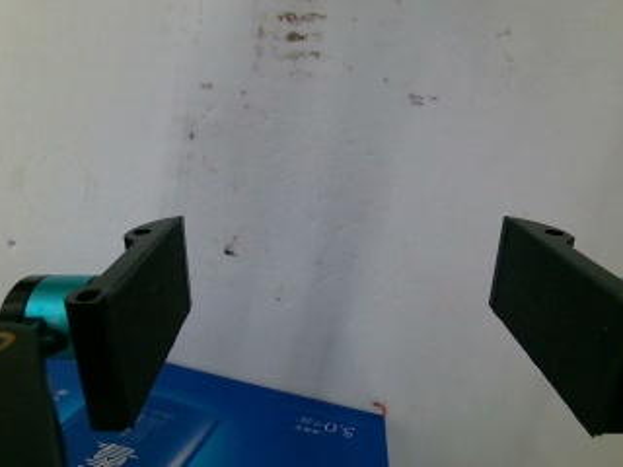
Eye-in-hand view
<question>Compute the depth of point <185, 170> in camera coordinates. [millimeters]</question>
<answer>about 263 mm</answer>
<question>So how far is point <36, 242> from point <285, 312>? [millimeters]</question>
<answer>about 175 mm</answer>
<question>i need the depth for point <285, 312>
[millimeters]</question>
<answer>about 264 mm</answer>
